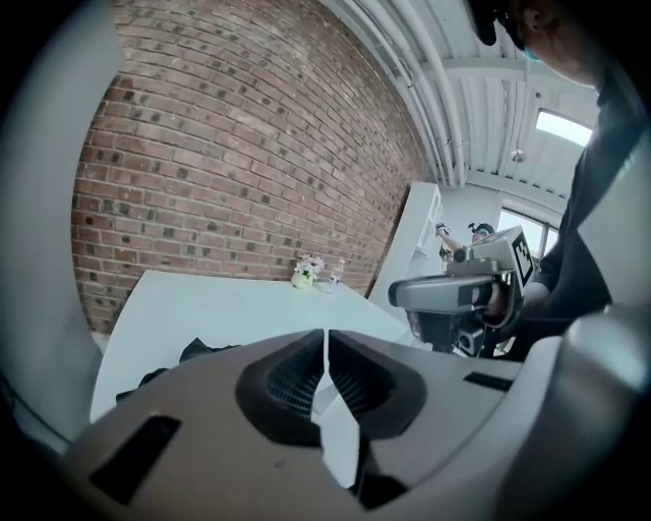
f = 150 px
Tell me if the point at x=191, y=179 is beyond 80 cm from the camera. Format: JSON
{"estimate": false}
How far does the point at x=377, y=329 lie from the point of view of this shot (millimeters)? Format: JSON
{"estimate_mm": 694}
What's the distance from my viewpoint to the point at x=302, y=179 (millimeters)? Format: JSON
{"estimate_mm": 735}
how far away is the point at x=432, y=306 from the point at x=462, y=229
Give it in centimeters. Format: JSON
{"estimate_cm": 309.4}
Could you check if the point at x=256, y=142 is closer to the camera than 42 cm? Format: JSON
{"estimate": false}
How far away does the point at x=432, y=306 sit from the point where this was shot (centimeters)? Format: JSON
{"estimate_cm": 11.6}
